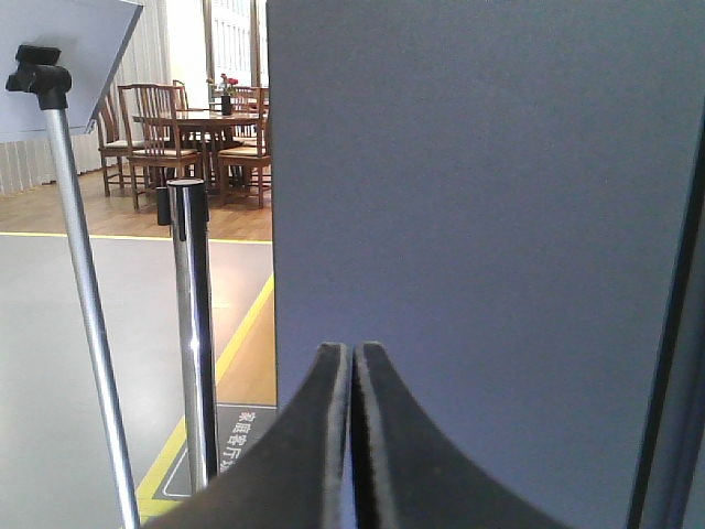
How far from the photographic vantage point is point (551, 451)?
542 millimetres

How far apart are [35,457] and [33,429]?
0.161 meters

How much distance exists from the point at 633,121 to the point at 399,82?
0.193 meters

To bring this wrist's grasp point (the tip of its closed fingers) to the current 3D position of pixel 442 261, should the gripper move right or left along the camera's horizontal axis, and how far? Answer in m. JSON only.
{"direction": "right", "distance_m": 0.085}

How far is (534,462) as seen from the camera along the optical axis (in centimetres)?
54.9

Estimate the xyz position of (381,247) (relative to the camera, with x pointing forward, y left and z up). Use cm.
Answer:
(50.7, -3.0, -0.4)

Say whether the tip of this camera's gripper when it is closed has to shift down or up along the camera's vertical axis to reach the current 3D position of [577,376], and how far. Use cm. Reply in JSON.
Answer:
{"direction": "down", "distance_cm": 9.5}

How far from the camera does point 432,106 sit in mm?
464

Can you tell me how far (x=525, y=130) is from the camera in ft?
1.511

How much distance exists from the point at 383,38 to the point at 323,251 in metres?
0.195

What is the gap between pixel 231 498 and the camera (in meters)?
0.063

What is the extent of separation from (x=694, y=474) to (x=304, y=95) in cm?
49.5

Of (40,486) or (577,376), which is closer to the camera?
(577,376)

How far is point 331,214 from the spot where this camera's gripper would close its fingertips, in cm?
38.7

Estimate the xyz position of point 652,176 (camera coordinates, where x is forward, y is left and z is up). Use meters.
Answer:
(0.457, -0.251, 0.055)

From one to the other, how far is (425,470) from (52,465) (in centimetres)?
179.5

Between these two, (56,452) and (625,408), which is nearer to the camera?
(625,408)

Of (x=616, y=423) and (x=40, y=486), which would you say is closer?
(x=616, y=423)

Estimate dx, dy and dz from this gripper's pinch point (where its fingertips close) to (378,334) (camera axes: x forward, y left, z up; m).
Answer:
(0.409, -0.028, -0.058)

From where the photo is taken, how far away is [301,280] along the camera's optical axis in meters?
0.522

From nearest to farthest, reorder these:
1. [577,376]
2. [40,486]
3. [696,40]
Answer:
[696,40]
[577,376]
[40,486]

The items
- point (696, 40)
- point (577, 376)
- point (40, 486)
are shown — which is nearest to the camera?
point (696, 40)

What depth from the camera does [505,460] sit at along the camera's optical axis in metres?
0.552

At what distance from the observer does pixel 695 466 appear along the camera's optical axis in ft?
1.652

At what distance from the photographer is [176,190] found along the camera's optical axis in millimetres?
851

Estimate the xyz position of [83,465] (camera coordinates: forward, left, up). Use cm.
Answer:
(153.9, 74.3, -62.2)

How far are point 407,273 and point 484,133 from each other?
14.3cm
